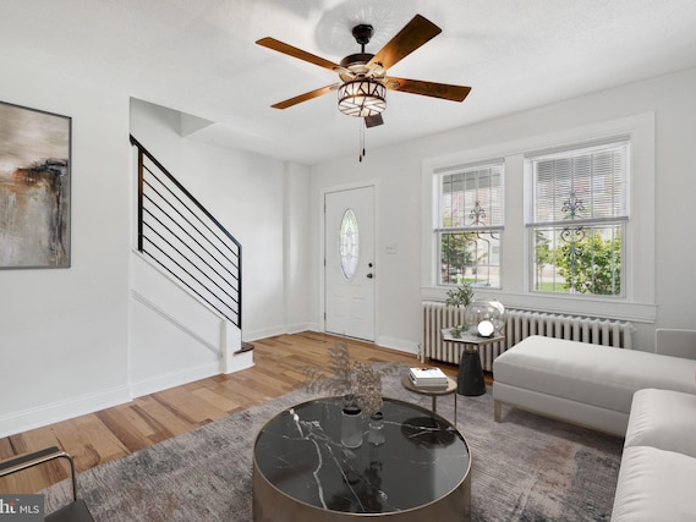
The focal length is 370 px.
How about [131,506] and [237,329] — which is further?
[237,329]

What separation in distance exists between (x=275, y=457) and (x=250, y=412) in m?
1.44

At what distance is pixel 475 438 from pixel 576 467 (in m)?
0.60

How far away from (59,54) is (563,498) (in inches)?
165

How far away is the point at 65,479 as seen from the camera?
2.12 m

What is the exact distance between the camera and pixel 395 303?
190 inches

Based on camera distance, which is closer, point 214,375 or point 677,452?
point 677,452

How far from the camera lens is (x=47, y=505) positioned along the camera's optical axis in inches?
74.5

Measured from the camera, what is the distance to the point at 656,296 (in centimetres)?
302

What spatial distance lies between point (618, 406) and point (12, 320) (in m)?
4.09

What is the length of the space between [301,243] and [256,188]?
1.12 meters

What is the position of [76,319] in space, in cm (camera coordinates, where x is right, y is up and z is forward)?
(-216, -47, 297)

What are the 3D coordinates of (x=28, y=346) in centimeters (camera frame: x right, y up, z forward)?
(-235, -63, 275)

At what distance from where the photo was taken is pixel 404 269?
472 centimetres

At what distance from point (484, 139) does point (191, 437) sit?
3.87 m

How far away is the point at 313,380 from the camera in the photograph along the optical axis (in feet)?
6.12

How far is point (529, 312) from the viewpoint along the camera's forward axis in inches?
144

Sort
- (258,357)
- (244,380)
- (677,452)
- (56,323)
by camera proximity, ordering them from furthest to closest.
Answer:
(258,357), (244,380), (56,323), (677,452)

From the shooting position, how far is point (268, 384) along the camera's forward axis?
359cm

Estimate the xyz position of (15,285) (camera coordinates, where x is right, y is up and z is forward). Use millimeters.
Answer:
(-2401, -176, 2696)

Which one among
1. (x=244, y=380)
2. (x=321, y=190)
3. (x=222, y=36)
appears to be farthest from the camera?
(x=321, y=190)

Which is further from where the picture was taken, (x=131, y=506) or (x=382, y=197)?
(x=382, y=197)

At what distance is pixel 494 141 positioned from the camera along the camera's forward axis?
12.9 feet
